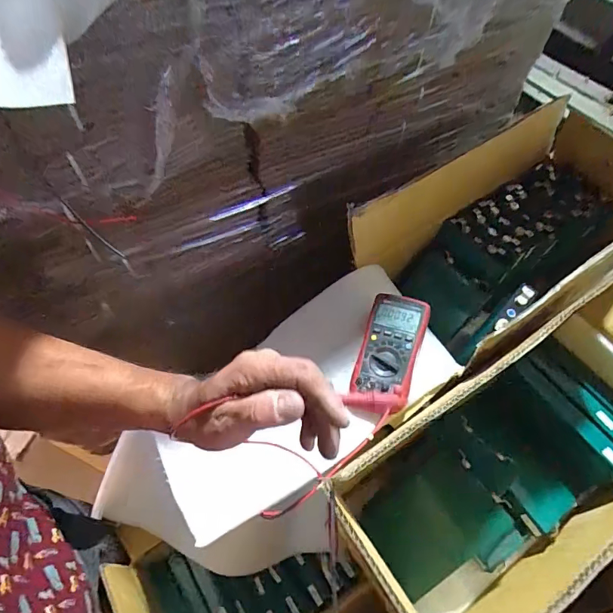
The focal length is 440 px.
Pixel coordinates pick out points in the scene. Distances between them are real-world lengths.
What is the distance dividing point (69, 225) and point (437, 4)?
0.573 m

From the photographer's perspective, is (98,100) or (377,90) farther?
(377,90)

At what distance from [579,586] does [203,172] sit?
634 millimetres

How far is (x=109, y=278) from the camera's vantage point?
686 mm

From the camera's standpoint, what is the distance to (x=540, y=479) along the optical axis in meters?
0.689

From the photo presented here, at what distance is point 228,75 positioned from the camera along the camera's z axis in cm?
48.8

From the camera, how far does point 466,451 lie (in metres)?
0.720

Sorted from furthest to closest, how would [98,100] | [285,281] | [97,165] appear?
1. [285,281]
2. [97,165]
3. [98,100]

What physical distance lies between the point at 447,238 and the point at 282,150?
358 millimetres

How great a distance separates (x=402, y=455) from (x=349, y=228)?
40.1 centimetres

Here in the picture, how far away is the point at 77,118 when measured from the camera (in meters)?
0.480

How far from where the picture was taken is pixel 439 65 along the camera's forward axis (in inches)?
27.69

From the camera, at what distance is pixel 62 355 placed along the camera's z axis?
36.7cm

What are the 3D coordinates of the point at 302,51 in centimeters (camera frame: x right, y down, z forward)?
(-0.5, -31.6, 54.0)

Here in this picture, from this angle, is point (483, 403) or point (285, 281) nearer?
point (483, 403)

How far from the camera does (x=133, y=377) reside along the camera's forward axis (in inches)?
14.16

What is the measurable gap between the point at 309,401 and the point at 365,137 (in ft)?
1.910

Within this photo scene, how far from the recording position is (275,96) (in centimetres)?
54.6

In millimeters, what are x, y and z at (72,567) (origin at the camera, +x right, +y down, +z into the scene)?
(-188, 210, 351)

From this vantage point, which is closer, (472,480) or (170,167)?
(170,167)

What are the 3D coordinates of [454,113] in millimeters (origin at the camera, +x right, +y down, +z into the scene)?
(278, -363, 820)

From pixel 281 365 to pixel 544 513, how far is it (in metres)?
0.616

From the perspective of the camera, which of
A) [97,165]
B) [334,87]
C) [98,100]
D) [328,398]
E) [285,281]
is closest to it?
[328,398]
